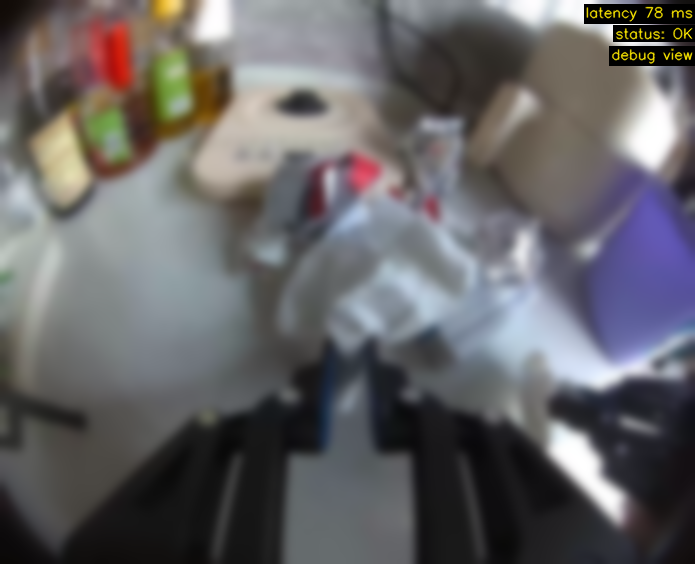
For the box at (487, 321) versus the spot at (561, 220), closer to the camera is the box at (487, 321).
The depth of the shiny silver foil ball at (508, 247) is 13 cm.
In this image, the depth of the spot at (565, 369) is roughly 16 cm.
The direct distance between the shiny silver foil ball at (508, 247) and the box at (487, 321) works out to 5 cm.
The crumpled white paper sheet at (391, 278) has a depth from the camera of 12 cm.
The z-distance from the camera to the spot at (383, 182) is 19 cm.
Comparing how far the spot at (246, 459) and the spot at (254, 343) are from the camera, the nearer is the spot at (246, 459).
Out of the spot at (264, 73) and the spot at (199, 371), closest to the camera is the spot at (199, 371).
